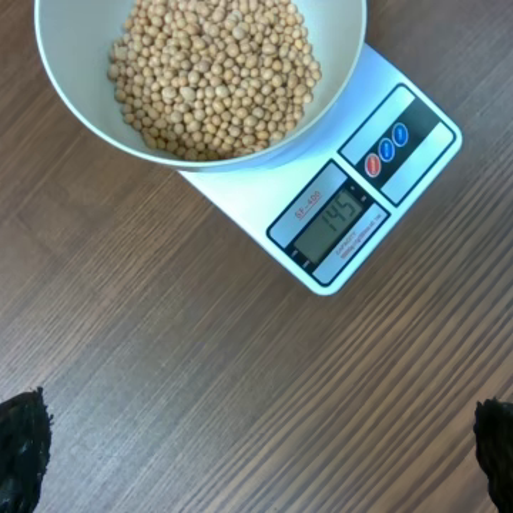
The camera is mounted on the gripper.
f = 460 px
the scale at (x=319, y=205) sideways correction:
Right by 3.0 centimeters
claw alignment to the white bowl at (x=79, y=23):
Left by 10.8 centimeters / up by 7.7 centimeters
the scale at (x=319, y=205) forward offset from the jaw tips along the gripper's pointing direction:
21.9 centimeters
